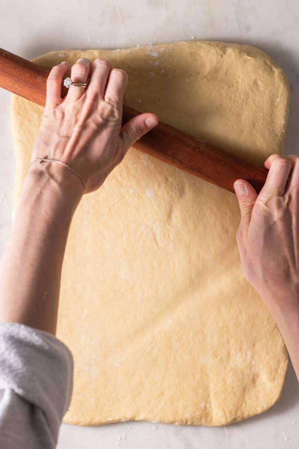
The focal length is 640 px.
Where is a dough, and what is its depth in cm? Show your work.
Location: (170, 248)
Edge pixels: (160, 418), (184, 44)
Span in pixels = √((184 - 160)² + (418 - 44)²) = 375 px
Physical span ≈ 44.3 cm
Depth = focal length · physical span / span in pixels = 640 · 44.3 / 375 = 75.6 cm
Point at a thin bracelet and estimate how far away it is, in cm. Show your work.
Location: (61, 164)
Edge pixels: (33, 159), (86, 184)
Span in pixels = √((86 - 33)² + (184 - 159)²) = 59 px
Physical span ≈ 5.7 cm
Depth = focal length · physical span / span in pixels = 640 · 5.7 / 59 = 61.8 cm
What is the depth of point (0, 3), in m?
0.82
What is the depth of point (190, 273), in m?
0.76
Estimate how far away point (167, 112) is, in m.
0.76
